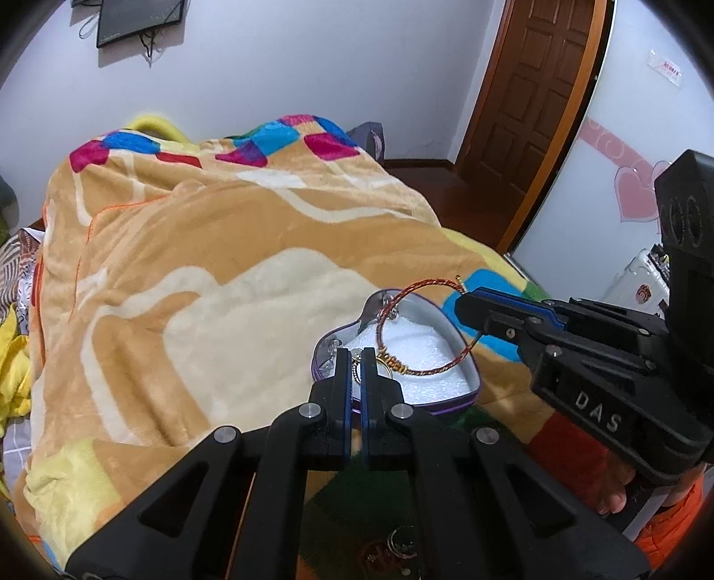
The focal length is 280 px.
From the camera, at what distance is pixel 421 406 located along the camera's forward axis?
5.17 inches

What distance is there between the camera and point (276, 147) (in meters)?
0.563

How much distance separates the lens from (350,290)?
228mm

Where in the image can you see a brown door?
(536, 89)

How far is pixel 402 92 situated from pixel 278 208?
5.297 feet

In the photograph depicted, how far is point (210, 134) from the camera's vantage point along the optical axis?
1032 millimetres

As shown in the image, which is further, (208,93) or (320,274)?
(208,93)

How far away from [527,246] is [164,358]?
1.317 metres

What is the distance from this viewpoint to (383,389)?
0.306 ft

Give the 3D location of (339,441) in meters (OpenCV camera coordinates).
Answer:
(-0.005, 0.046, 0.073)

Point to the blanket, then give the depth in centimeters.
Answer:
[223,268], 21.2 centimeters

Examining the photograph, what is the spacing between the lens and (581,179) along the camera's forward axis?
2.400 ft

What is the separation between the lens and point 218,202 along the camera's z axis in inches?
9.53

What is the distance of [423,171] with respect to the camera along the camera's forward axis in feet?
6.287

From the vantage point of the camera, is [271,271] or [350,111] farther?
[350,111]

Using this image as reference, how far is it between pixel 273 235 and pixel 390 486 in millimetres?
221

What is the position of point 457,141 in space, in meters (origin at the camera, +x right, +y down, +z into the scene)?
(0.796, -1.158, 1.858)

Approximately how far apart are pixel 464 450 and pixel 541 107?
6.386ft

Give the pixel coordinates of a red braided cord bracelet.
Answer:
(404,308)

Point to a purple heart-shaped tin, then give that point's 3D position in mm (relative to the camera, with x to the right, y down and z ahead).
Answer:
[464,393], at (61, 60, 139)

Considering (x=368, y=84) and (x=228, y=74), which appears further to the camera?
(x=368, y=84)
